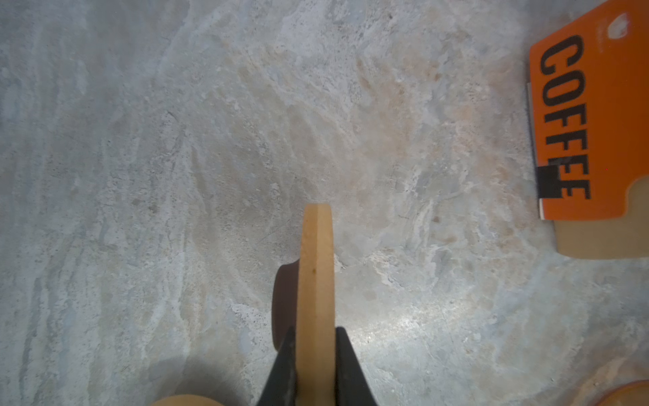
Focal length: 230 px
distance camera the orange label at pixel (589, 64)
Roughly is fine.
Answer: I'd estimate 124 millimetres.
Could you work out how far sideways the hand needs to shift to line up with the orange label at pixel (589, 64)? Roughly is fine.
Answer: Estimate: 149 millimetres to the right.
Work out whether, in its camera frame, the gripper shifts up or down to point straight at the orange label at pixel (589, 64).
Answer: Up.
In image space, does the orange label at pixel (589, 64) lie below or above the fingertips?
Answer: The orange label at pixel (589, 64) appears above the fingertips in the picture.
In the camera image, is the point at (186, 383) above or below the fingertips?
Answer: The point at (186, 383) appears below the fingertips in the camera image.
